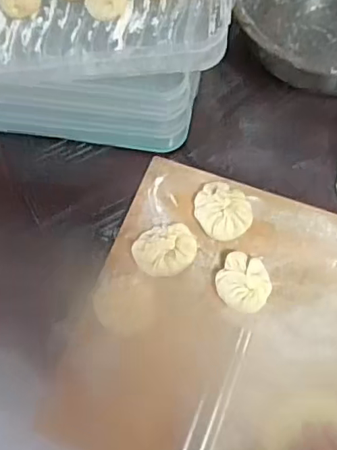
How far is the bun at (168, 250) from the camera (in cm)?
55.0
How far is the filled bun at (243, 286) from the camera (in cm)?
53.3
